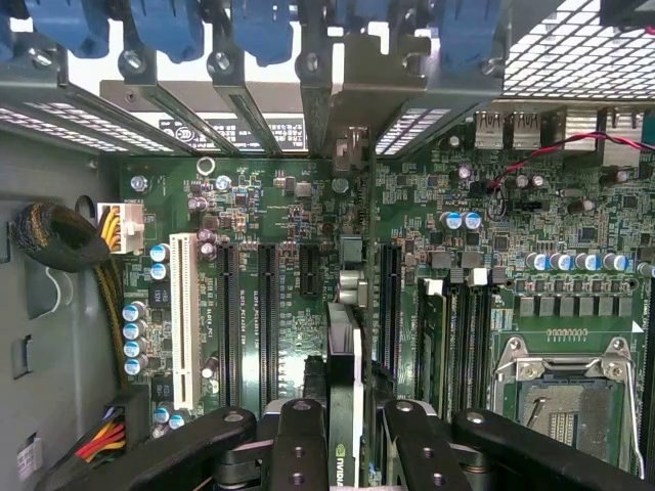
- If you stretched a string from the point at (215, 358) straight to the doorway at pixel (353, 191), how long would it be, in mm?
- I can't tell, because I don't see any doorway.
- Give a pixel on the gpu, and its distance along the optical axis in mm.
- (344, 368), 134 mm
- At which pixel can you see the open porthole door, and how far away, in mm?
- I don't see any open porthole door in this image.
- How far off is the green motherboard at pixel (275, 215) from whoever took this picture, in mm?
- Estimated at 204 mm.
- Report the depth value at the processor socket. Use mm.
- It's roughly 213 mm from the lens.
